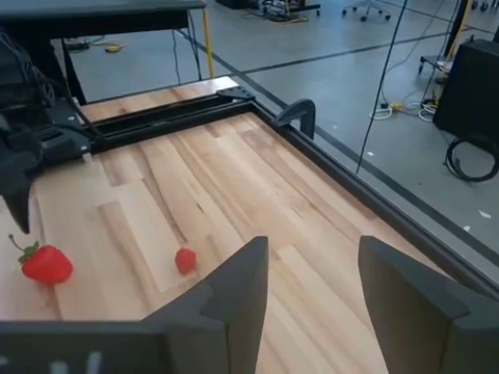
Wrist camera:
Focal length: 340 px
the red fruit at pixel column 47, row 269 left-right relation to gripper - left
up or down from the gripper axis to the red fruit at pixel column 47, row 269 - down
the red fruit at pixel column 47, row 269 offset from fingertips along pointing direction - 8 in
